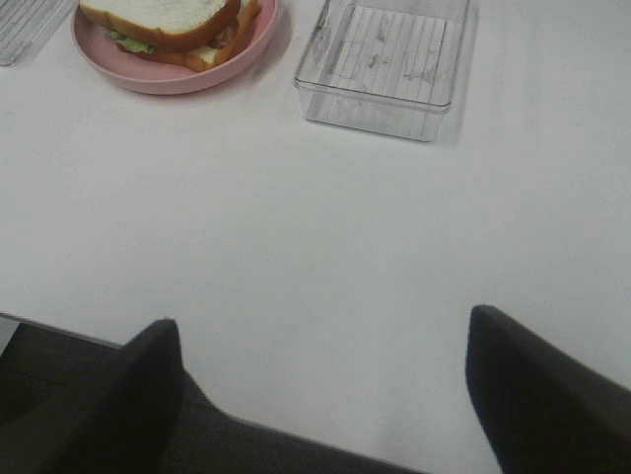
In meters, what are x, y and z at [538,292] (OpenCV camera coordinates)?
(0.162, 0.054, 0.361)

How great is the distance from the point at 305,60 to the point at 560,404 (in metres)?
0.40

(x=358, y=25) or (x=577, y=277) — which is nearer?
(x=577, y=277)

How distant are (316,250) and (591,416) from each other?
31.3cm

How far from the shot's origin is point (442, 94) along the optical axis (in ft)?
1.53

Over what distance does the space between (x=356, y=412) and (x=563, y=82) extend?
0.36 meters

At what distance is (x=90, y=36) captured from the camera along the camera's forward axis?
0.49 metres

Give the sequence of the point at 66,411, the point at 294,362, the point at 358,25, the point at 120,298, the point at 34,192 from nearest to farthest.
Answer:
the point at 66,411 → the point at 294,362 → the point at 120,298 → the point at 34,192 → the point at 358,25

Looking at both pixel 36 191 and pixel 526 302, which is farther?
pixel 36 191

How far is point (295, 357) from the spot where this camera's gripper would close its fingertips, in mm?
229

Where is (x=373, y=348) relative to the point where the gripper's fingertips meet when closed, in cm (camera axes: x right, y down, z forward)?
(4.0, 5.8, 22.1)

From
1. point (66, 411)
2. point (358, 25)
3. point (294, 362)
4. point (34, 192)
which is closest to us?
point (66, 411)

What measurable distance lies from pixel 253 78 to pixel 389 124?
14.8 centimetres

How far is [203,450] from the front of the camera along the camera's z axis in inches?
12.33

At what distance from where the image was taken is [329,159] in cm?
43.0

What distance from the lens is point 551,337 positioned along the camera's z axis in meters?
0.34

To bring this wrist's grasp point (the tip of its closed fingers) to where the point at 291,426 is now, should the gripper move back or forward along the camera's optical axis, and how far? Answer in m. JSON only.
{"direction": "forward", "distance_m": 0.197}

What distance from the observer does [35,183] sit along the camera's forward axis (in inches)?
16.73

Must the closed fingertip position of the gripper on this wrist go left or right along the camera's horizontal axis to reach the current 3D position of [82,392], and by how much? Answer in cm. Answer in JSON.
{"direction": "left", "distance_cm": 4.0}

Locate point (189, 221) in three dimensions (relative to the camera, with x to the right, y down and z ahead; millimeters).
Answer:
(-102, 2, 399)

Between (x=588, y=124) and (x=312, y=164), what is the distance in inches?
9.79

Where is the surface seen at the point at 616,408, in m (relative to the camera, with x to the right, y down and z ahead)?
(0.045, 0.028, 0.074)

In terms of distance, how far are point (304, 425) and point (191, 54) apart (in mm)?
341

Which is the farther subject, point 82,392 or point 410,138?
point 410,138

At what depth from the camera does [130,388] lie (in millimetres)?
91

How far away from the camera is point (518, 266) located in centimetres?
37.3

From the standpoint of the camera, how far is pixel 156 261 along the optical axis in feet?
1.25
